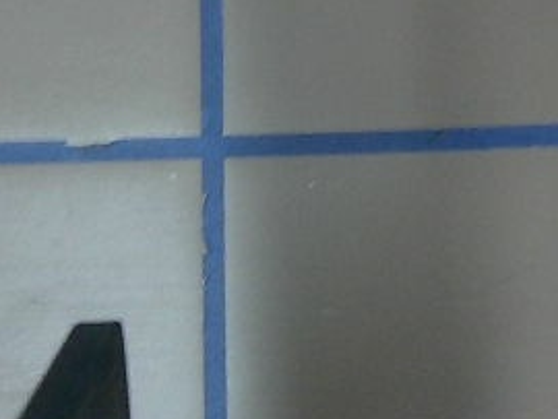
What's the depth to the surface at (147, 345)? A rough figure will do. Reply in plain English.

The z-distance from the camera to the surface at (147, 345) is 434 millimeters.

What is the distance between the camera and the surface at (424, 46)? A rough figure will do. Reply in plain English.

The distance between the lens and the surface at (424, 46) is 412 millimeters.

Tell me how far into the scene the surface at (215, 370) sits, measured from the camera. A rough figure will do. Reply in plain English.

Relative to the camera, the surface at (215, 370) sits at a depth of 434 millimeters.

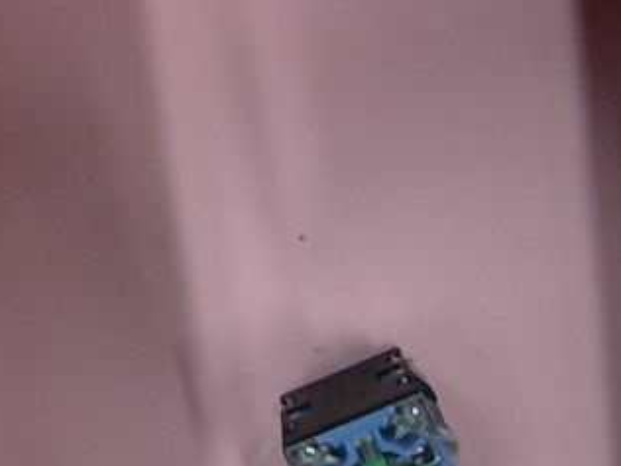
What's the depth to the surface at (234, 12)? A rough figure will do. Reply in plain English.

The z-distance from the camera to the surface at (234, 12) is 205 millimeters.

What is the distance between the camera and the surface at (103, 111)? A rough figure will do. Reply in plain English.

The distance between the lens and the surface at (103, 111) is 206 millimeters.

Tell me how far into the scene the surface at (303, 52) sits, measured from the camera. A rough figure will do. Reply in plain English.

Relative to the camera, the surface at (303, 52) sits at a depth of 208 millimeters.

